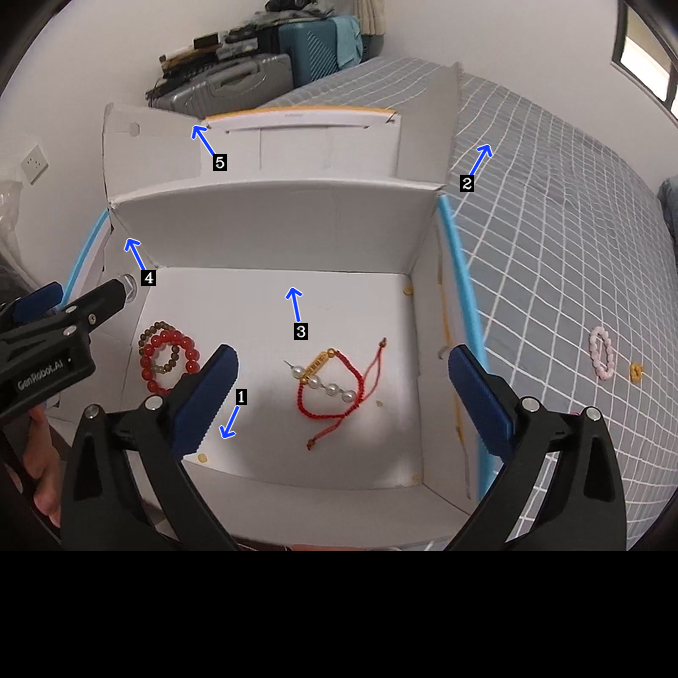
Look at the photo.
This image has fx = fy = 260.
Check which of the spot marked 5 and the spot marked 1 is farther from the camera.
the spot marked 5
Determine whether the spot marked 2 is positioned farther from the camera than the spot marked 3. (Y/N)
Y
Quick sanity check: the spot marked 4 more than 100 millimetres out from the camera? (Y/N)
Y
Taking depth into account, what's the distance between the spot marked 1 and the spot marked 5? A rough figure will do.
458 millimetres
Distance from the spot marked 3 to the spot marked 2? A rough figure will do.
573 millimetres
